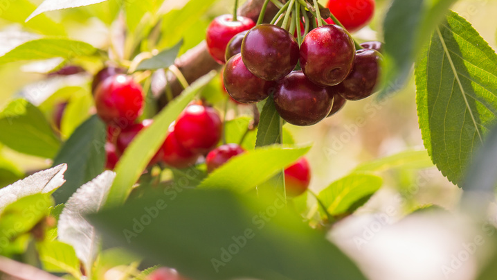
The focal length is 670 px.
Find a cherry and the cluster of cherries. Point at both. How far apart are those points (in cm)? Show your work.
Cherry: at (327, 55), depth ≈ 20.8 cm
Cluster of cherries: at (314, 55), depth ≈ 21.0 cm
Gap across the image ≈ 0.4 cm
Depth gap = 21.0 - 20.8 = 0.2 cm
Distance = sqrt(gap across the image^2 + depth gap^2) = sqrt(0.4^2 + 0.2^2) = 0.4 cm
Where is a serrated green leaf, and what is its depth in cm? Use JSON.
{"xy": [464, 98], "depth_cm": 23.0}
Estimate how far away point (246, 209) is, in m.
0.148
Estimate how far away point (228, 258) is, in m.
0.147
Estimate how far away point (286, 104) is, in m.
0.219
